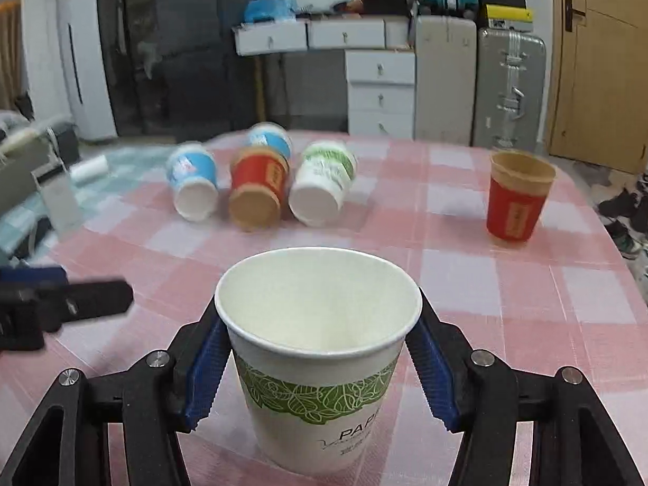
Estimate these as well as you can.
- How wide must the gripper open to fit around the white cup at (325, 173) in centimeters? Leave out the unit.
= 6.0
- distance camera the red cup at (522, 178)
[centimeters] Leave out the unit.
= 25.5
